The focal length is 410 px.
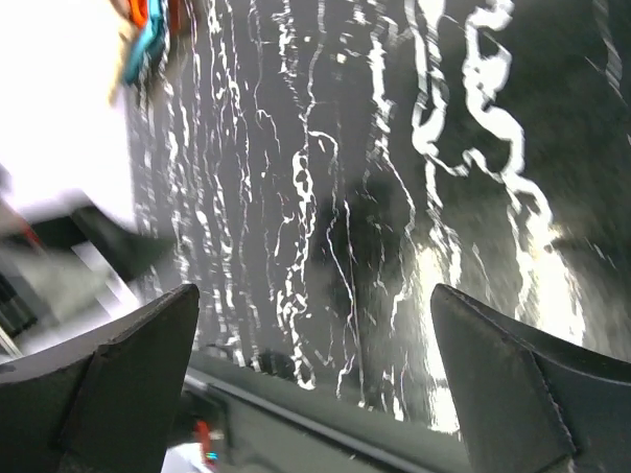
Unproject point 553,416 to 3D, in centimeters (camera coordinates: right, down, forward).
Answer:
(4.4, 3.3, 7.3)

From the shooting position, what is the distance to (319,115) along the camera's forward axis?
323mm

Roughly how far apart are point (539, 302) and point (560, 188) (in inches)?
2.17

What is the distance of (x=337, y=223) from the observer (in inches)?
12.28

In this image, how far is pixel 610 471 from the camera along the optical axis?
6.2cm

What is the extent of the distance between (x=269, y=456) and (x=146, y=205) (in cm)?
47.2

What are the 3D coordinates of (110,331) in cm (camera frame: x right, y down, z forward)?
(-5.1, 2.3, 10.0)

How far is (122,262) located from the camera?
337mm

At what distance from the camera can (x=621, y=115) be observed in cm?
16.8

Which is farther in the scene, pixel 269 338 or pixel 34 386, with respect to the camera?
pixel 269 338

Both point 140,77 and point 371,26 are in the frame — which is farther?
point 140,77

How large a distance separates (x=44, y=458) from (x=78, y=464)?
11mm

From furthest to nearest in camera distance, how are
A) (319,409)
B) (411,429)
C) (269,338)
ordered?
(269,338)
(319,409)
(411,429)

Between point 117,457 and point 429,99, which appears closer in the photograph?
point 117,457

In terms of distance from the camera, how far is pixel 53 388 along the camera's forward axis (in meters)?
0.069

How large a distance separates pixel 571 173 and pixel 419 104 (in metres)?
0.098

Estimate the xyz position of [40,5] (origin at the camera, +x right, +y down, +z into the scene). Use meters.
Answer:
(-0.503, -0.422, 0.751)

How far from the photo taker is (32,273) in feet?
0.855

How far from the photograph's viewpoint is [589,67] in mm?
176

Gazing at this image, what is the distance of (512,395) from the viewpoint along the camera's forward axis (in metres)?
0.089

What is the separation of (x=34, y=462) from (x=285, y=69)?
34.5 cm

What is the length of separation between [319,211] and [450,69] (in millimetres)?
144

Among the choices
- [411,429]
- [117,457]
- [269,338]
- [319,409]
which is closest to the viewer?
[117,457]
